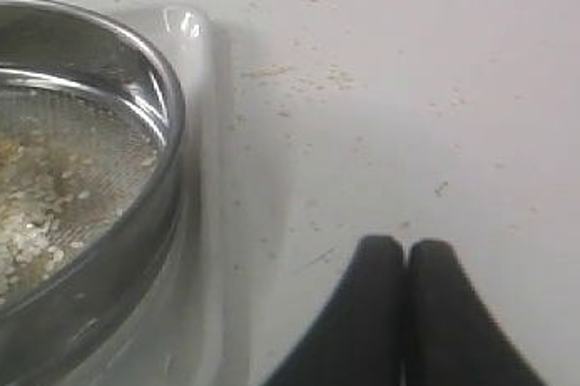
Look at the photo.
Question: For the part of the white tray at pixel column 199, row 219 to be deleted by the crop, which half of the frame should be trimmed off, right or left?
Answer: left

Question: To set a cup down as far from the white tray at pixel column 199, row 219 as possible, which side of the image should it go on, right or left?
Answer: right

